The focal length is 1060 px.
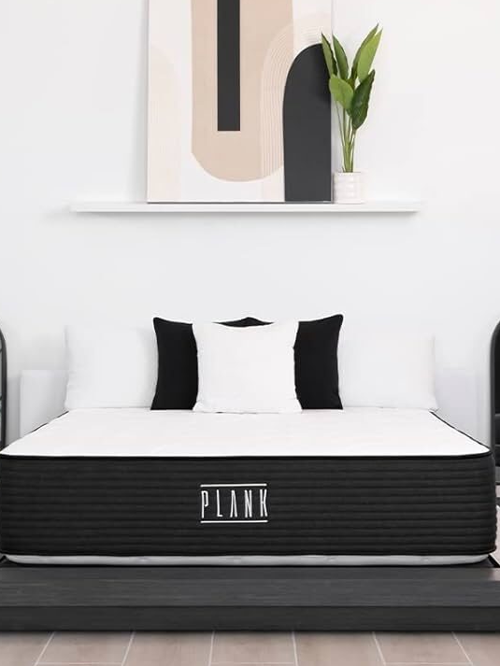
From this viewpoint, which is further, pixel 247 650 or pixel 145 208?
pixel 145 208

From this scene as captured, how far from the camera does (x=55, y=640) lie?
291 centimetres

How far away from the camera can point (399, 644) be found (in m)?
2.88

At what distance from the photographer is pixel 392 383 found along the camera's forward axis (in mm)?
4353

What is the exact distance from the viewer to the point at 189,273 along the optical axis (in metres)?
4.70

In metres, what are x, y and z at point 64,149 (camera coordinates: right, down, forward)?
(-0.81, -0.81, 4.66)

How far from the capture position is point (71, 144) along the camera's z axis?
466 cm

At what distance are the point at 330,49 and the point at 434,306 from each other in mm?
1208

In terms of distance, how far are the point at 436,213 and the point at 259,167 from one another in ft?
2.66

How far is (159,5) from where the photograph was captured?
15.1 ft

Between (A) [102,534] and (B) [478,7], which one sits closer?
(A) [102,534]

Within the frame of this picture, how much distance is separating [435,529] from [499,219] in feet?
6.82

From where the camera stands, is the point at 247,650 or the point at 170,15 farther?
the point at 170,15

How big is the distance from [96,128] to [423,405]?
73.0 inches

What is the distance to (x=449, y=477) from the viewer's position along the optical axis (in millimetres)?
3018

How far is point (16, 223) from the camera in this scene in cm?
469

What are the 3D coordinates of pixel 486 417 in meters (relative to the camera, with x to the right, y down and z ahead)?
(1.05, 0.37, 4.73)

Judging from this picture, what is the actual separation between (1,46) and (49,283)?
1.06m

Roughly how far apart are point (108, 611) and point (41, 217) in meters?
2.22

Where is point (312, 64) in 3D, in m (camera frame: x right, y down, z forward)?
(0.27, -1.16, 4.61)

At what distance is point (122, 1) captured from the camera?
4638 mm
